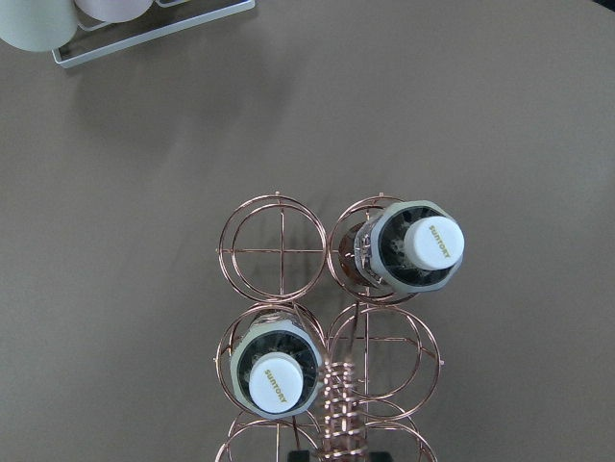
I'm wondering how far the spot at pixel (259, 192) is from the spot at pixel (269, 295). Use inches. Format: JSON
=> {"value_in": 4.4}
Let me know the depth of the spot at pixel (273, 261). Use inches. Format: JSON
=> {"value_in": 19.2}
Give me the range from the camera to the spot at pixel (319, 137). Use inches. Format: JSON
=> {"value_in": 19.3}
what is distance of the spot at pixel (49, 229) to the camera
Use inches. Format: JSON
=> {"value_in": 19.0}
